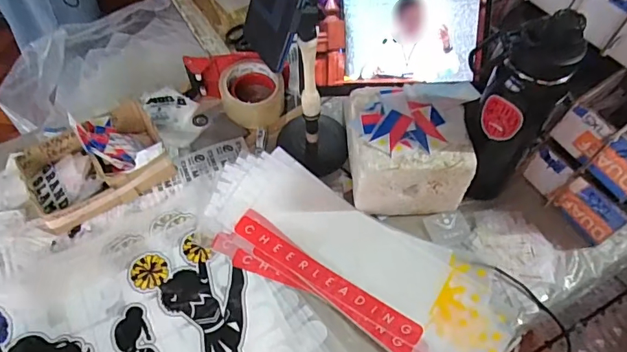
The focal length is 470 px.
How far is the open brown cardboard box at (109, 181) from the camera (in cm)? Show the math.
Edge pixels: (29, 199), (159, 135)
Physical size ≈ 20.3 cm
Apparent size = √((159 − 29)² + (199 − 135)²) = 145 px
Depth = focal length × physical size / apparent size = 470 × 20.3 / 145 = 65.8 cm
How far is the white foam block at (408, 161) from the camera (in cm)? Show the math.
Edge pixels: (348, 156), (476, 156)
Physical size ≈ 17.4 cm
Apparent size = 476 − 348 = 128 px
Depth = focal length × physical size / apparent size = 470 × 17.4 / 128 = 63.9 cm
